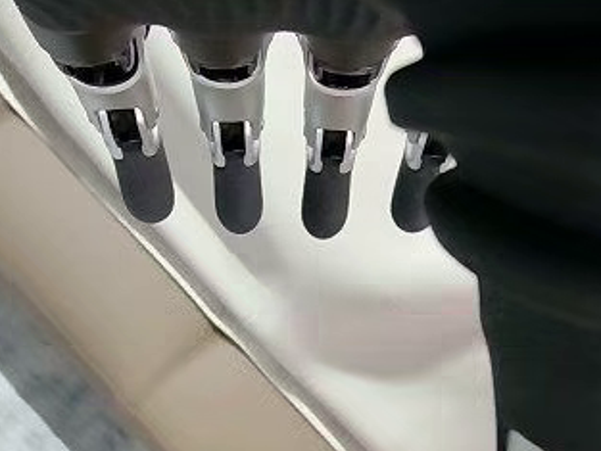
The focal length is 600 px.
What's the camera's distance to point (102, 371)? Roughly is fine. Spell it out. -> Thirty-nine centimetres
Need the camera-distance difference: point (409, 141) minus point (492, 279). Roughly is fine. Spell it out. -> Eight centimetres
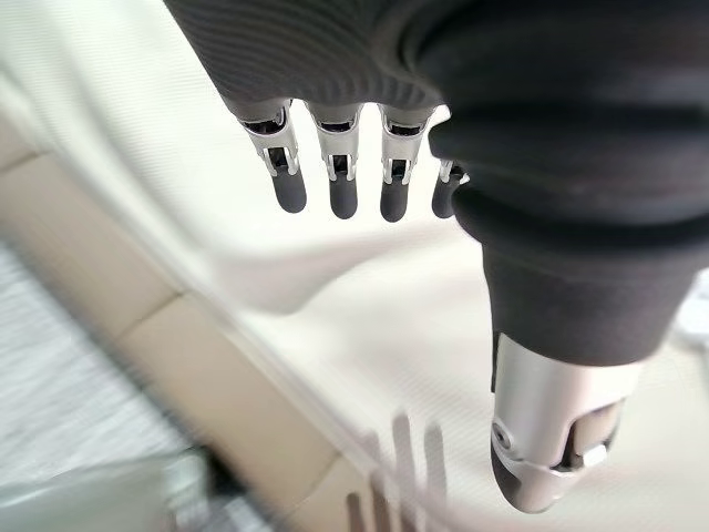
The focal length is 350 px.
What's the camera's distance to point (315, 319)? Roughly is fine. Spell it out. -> Twenty-nine centimetres
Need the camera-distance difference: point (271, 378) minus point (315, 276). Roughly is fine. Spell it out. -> Six centimetres
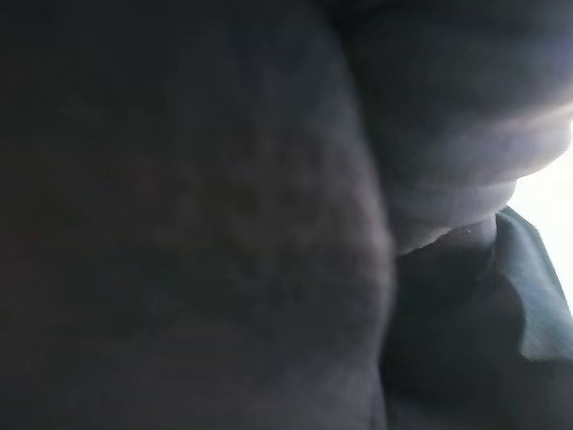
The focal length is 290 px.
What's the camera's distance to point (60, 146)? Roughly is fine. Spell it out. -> Five centimetres
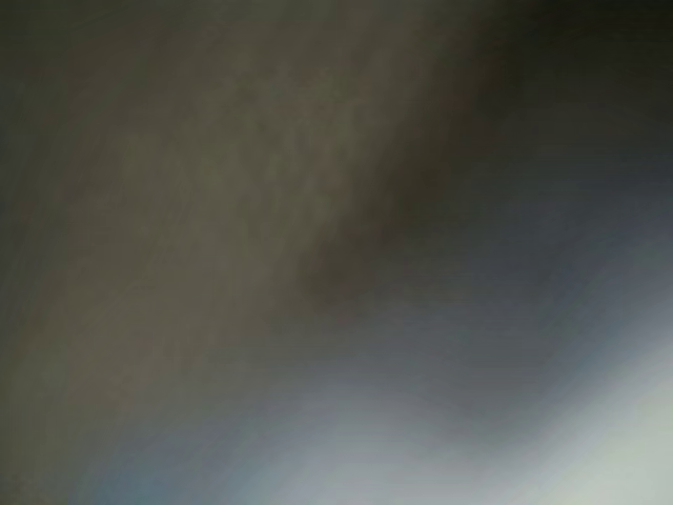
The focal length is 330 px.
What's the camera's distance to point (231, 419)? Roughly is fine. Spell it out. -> Thirteen centimetres
